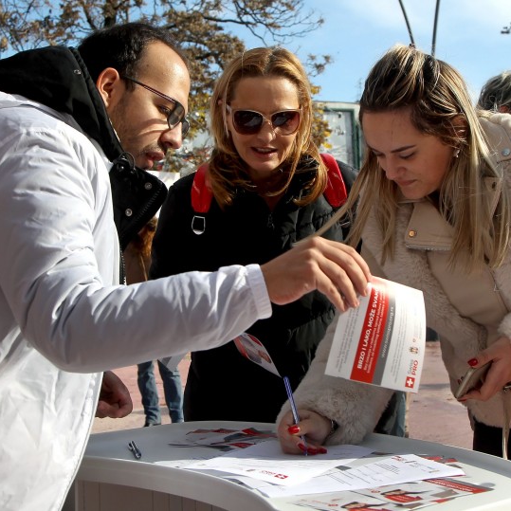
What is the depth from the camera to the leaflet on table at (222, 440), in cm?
210.4
